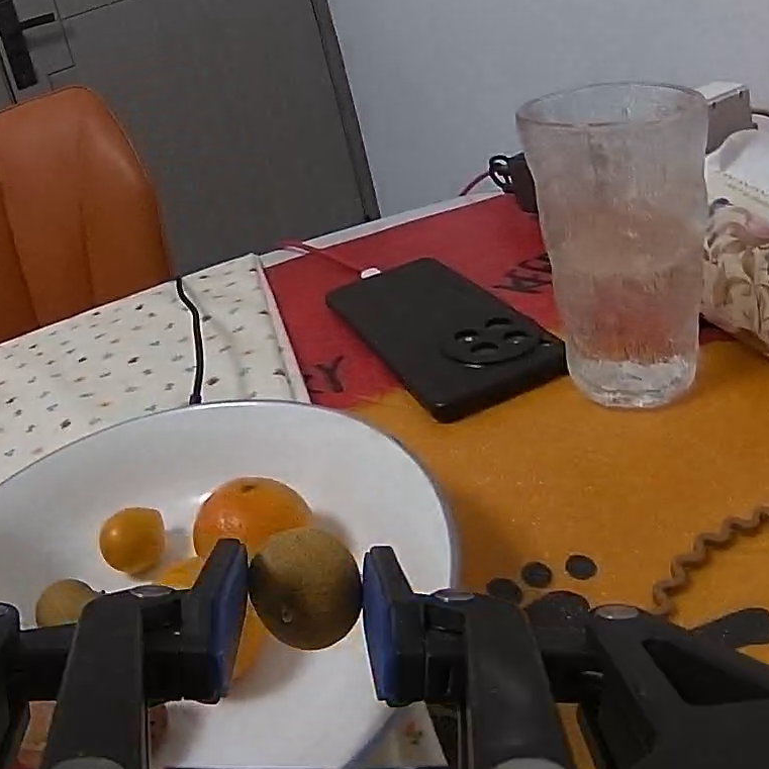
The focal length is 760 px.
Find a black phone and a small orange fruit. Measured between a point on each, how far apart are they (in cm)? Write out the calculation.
Black phone: at (446, 335), depth ~ 37.5 cm
Small orange fruit: at (132, 540), depth ~ 27.3 cm
Gap in the image plane ~ 15.7 cm
Depth gap = 37.5 - 27.3 = 10.2 cm
Distance = sqrt(gap in the image plane**2 + depth gap**2) = sqrt(15.7**2 + 10.2**2) = 18.7 cm
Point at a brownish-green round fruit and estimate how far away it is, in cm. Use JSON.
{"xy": [304, 588], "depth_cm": 12.5}
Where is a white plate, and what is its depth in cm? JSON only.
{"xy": [360, 462], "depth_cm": 26.2}
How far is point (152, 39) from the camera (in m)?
1.708
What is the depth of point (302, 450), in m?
0.281
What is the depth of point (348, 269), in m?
0.515
